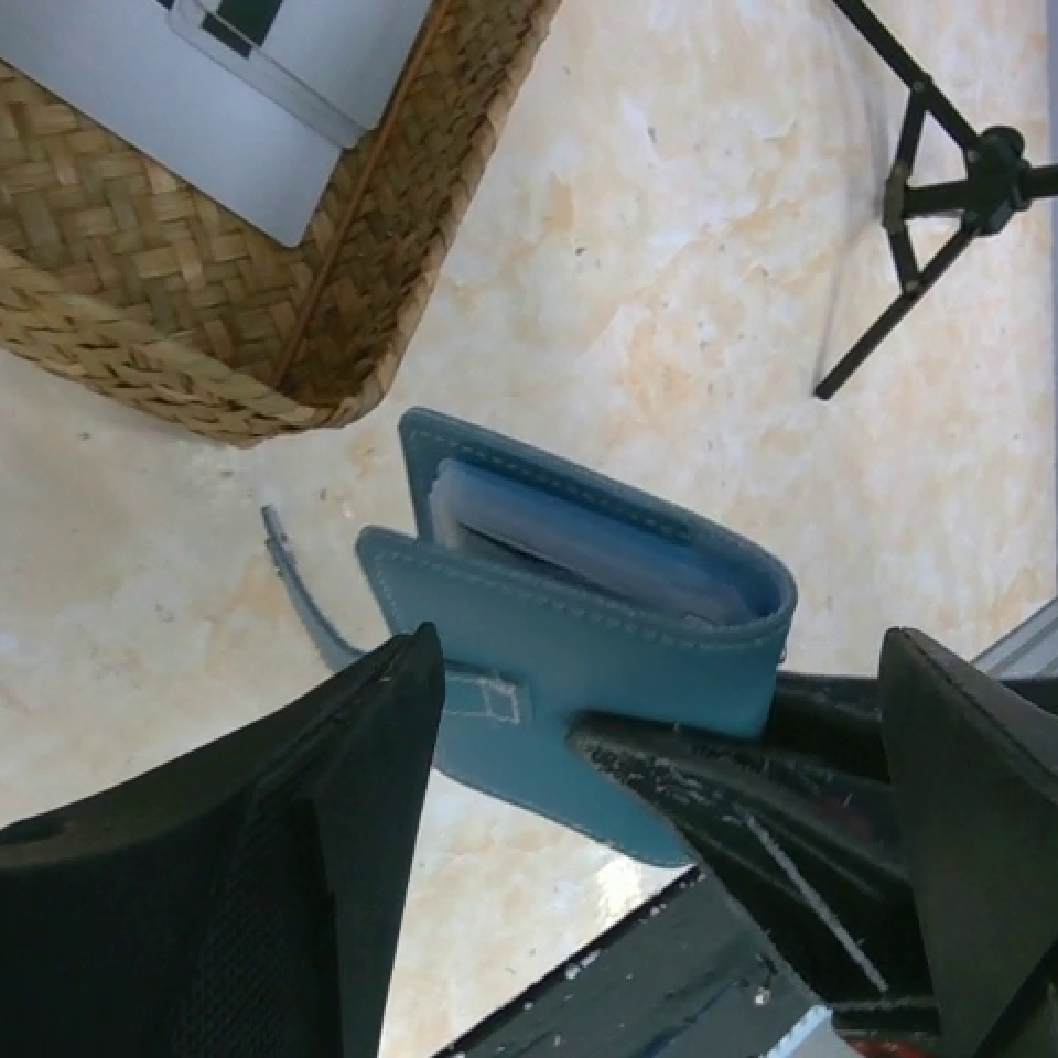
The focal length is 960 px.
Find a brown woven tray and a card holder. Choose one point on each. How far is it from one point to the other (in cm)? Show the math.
Brown woven tray: pixel (1, 214), depth ≈ 21.5 cm
Card holder: pixel (567, 651), depth ≈ 17.6 cm
Gap across the image ≈ 16.3 cm
Depth gap = 21.5 - 17.6 = 3.9 cm
Total distance = √(gap across the image² + depth gap²) = √(16.3² + 3.9²) = 16.8 cm
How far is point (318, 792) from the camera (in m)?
0.10
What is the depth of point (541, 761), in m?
0.21
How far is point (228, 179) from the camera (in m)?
0.25
